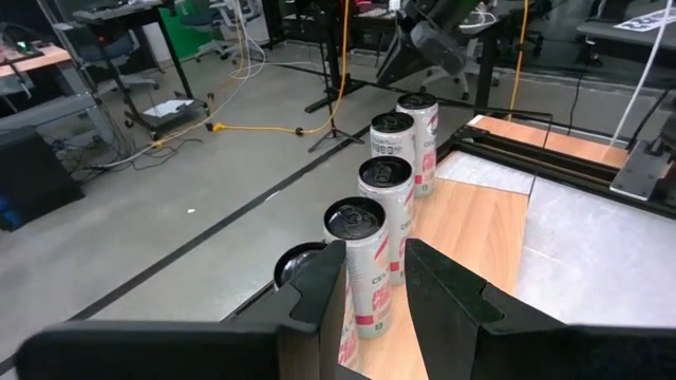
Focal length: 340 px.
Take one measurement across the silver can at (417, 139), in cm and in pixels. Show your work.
Physical size ≈ 15.6 cm
Edges: (417, 93), (417, 196)
Size in the image = 196 − 93 = 103 px
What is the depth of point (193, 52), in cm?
450.5
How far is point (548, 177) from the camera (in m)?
0.612
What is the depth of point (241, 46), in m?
4.167
